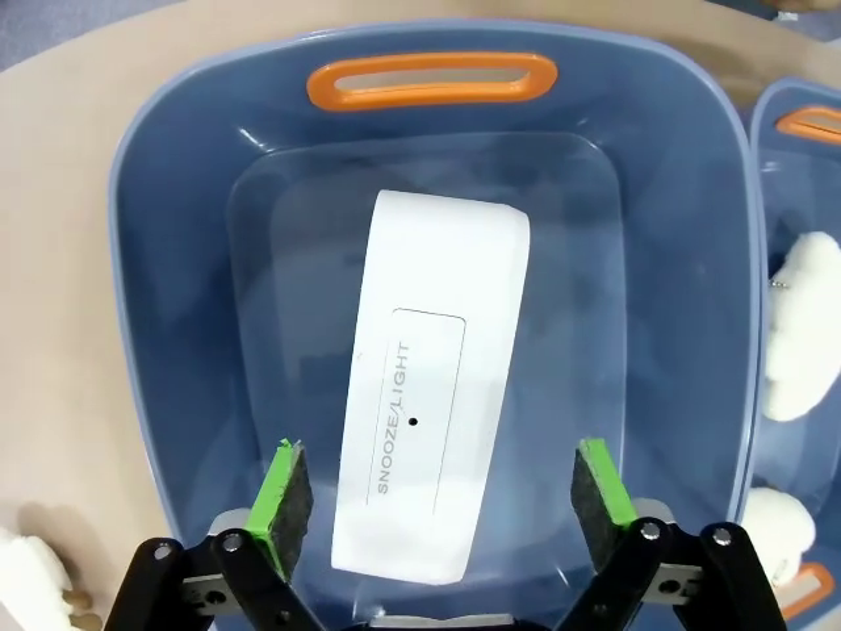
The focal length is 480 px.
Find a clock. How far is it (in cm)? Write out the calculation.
Pixel: (427, 395)
Edge pixels: (350, 378), (502, 400)
Size in pixels = sqrt((502 - 350)**2 + (400 - 378)**2) = 154 px
Real size ~ 4.7 cm
Distance = focal length * real size / size in pixels = 480 * 4.7 / 154 = 14.6 cm
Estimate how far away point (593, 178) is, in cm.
21.0
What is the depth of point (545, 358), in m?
0.222
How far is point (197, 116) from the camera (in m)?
0.133
